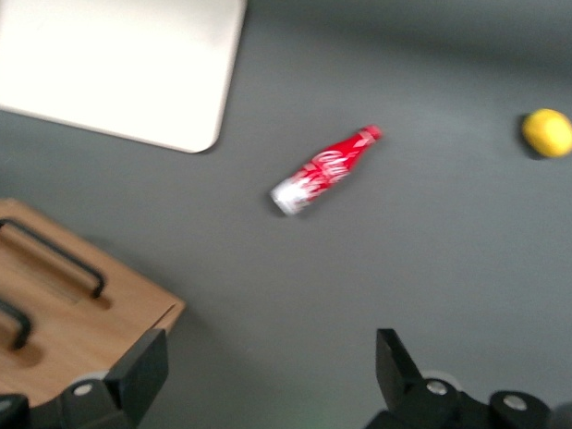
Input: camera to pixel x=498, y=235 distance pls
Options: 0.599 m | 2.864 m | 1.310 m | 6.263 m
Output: 0.599 m
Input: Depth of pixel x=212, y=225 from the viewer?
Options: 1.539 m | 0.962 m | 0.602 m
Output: 0.602 m
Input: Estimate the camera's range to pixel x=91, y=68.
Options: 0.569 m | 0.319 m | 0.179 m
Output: 0.569 m
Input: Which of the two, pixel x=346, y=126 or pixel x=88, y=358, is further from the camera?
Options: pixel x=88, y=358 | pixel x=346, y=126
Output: pixel x=346, y=126
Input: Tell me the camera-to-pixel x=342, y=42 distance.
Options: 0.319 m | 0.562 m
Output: 0.562 m
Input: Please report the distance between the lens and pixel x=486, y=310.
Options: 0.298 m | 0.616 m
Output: 0.616 m
